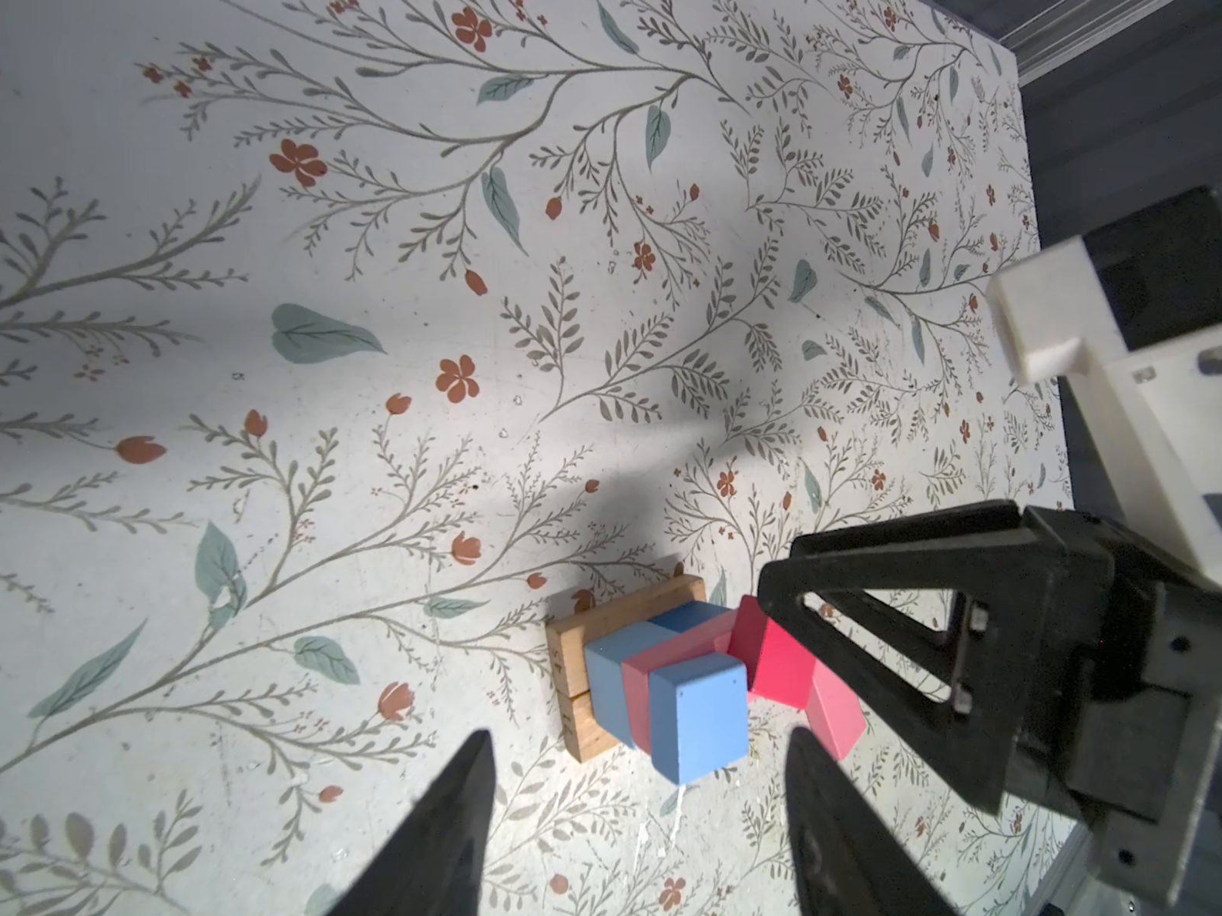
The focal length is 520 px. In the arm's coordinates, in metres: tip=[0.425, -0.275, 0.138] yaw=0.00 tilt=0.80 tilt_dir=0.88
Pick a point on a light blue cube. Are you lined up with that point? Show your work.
Light blue cube: pixel (696, 691)
Going straight down, the gripper lands at: (456, 643)
Offset right in the picture ≈ 0.054 m
Offset up in the picture ≈ -0.008 m
Picture right, in the arm's axes = (cos(yaw), sin(yaw)) = (cos(0.00), sin(0.00)) = (1.000, 0.000)
Picture up, in the arm's axes = (-sin(yaw), cos(yaw)) = (0.000, 1.000)
Move = offset right × picture right + offset up × picture up = 0.054 × (1.000, 0.000) + (-0.008) × (0.000, 1.000) = (0.054, -0.008) m
Goal = tip + move = (0.425, -0.275) + (0.054, -0.008) = (0.479, -0.283) m
Length of the move = √(0.054² + (-0.008)²) = 0.055 m
Lined up (within 0.02 m)? 0.055 ≥ 0.02, so no
